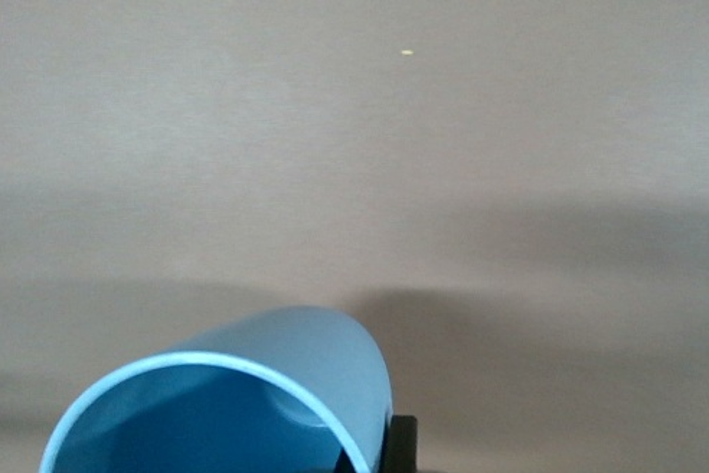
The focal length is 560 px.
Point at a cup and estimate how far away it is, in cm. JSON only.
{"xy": [225, 436], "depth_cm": 18.5}
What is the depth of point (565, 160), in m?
0.258
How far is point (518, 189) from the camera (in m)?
0.260
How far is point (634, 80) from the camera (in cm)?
25.2
